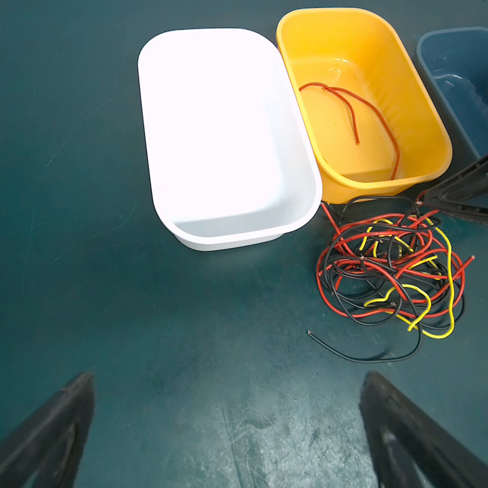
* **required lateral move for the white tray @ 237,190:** Right
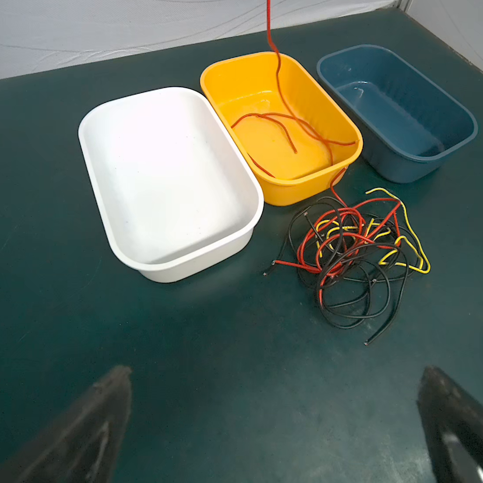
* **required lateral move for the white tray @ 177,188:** Left
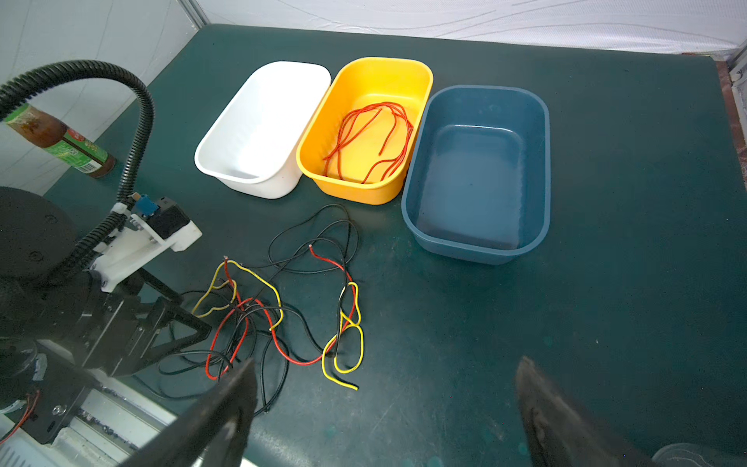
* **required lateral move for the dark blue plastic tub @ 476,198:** Right
